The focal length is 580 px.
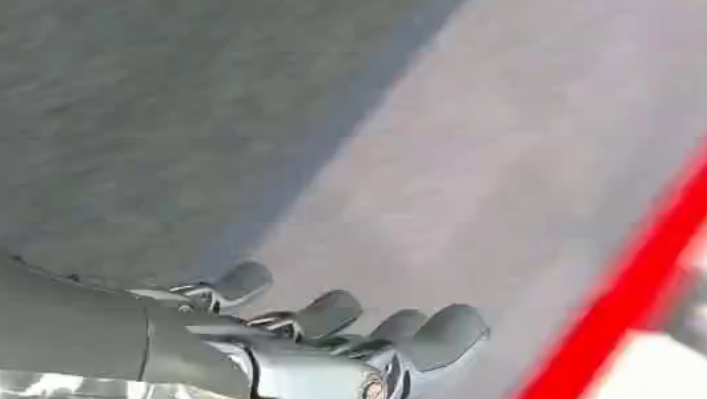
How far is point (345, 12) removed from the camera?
116.8cm

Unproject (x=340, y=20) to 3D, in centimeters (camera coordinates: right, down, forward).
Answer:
(-2.9, -36.5, 116.5)

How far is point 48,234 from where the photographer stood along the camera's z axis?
0.955 metres

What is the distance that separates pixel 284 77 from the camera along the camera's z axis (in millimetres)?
1127

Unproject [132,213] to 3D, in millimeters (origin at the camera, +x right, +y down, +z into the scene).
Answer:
(-404, 26, 1028)

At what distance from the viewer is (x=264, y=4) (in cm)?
105.6

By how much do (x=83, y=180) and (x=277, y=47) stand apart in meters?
0.434

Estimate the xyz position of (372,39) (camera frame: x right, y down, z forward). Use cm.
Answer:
(3.8, -34.3, 122.7)

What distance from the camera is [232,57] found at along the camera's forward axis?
1.053 m

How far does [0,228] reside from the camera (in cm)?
91.2

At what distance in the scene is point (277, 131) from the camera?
3.778 feet

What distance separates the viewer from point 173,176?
1.054 meters

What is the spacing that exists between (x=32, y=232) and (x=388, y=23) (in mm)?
813

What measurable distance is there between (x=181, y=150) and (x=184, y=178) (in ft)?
0.179

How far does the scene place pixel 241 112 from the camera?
1.095 metres
